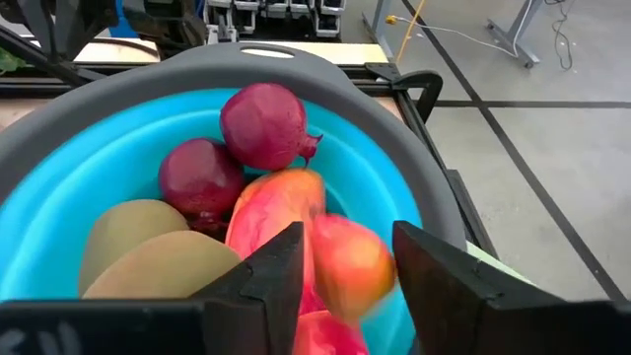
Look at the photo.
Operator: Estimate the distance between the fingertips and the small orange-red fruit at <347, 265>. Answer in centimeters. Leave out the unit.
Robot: 1.8
